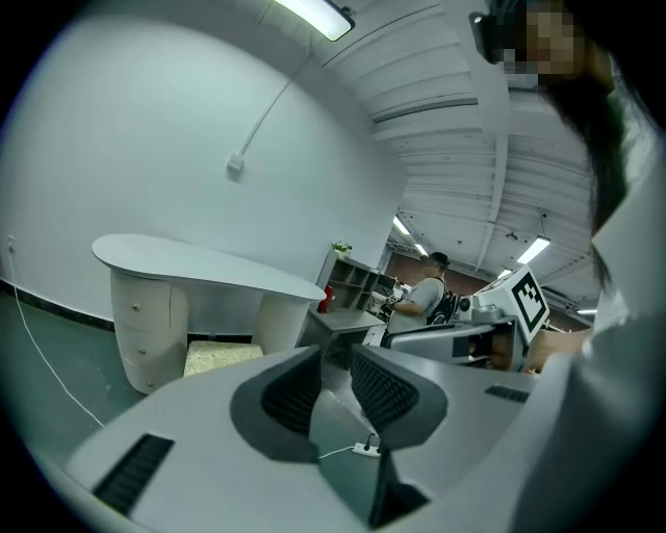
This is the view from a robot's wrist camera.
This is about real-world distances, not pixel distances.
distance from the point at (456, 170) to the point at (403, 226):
1.79 metres.
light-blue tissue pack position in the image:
Not in frame.
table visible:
Yes.
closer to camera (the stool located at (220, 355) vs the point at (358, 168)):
The stool located at (220, 355).
